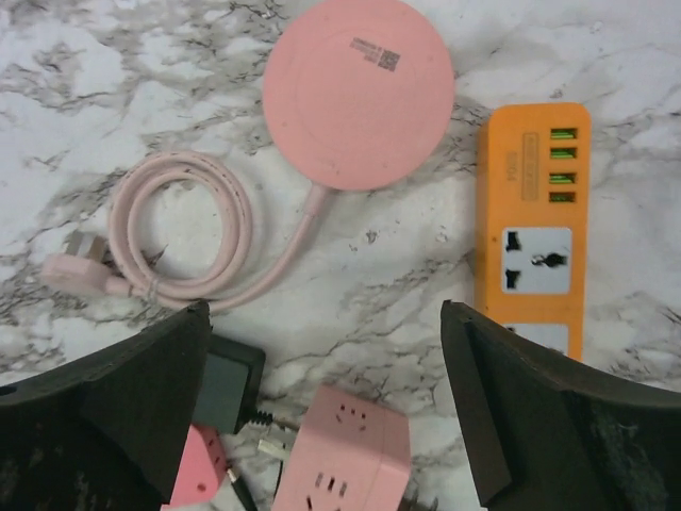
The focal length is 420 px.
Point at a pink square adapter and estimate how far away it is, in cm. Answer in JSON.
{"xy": [348, 463], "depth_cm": 20.3}
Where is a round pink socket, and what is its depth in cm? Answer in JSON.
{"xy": [358, 95], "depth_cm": 22.1}
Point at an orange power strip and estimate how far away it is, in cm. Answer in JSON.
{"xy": [533, 146], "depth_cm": 20.7}
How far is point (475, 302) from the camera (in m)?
0.240
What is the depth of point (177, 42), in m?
0.255
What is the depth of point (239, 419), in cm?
24.4
